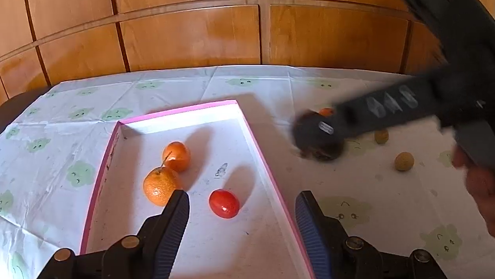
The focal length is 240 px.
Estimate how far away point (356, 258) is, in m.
0.07
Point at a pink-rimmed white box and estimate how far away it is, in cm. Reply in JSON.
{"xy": [242, 275], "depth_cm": 17.5}
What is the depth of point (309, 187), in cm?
25.6
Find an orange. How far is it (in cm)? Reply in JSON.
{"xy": [161, 182], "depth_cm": 22.1}
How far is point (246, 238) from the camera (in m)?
0.20
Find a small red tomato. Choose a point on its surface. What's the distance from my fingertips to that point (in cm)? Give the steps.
Where the fingertips would meet: pixel (241, 193), depth ≈ 13.1 cm
Small red tomato: pixel (224, 203), depth ≈ 21.4 cm
Forward = object depth - fingertip depth = 21.4 - 13.1 = 8.3 cm
Right of the fingertips ≈ -1.5 cm
Down from the fingertips ≈ 3.2 cm
Total distance = √(forward² + right² + down²) = √(8.3² + (-1.5)² + 3.2²) = 9.0 cm
